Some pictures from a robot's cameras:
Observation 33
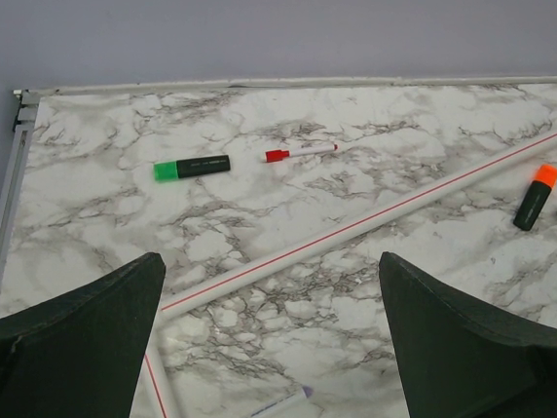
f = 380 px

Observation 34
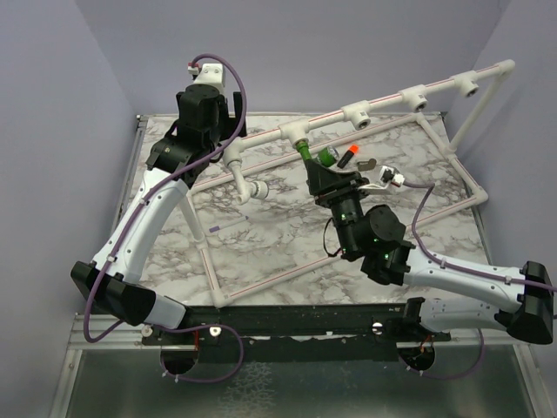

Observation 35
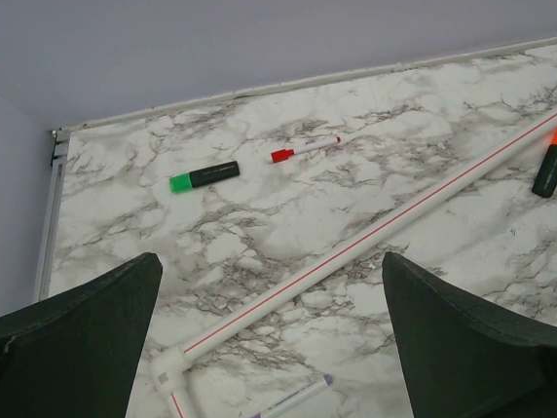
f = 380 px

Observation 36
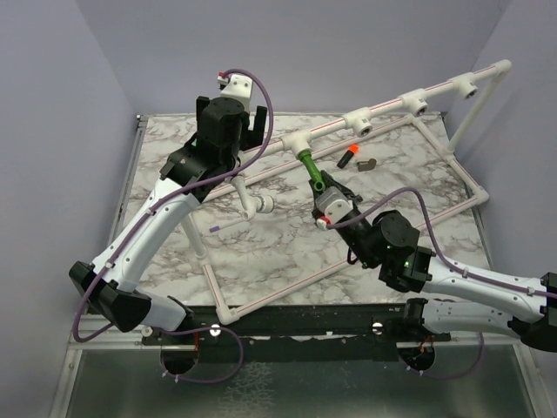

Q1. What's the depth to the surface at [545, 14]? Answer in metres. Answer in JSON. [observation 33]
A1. {"value_m": 0.508}

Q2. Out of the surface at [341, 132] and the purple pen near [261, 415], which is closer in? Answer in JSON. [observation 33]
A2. {"value": "purple pen near [261, 415]"}

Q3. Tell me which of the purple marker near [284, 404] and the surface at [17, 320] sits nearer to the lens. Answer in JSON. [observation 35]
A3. {"value": "surface at [17, 320]"}

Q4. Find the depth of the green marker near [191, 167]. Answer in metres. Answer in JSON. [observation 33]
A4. {"value_m": 0.535}

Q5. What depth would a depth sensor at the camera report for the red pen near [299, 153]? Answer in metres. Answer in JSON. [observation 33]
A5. {"value_m": 0.554}

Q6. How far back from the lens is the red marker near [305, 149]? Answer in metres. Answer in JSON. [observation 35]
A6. {"value_m": 0.569}

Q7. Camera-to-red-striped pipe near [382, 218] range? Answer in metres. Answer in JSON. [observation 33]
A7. {"value_m": 0.519}

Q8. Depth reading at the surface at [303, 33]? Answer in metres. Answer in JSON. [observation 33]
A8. {"value_m": 0.531}

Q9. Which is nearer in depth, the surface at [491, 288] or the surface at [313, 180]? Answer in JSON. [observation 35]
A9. {"value": "surface at [491, 288]"}

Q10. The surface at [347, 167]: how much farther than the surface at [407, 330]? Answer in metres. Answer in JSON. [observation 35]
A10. {"value_m": 0.430}

